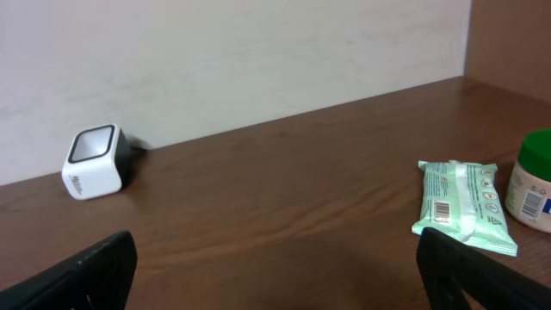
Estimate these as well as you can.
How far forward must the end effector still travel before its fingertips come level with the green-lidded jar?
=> about 15.7 centimetres
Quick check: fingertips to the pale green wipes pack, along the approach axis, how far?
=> about 17.2 centimetres
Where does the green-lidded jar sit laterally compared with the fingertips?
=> 24.4 centimetres to the right
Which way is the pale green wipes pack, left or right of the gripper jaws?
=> right
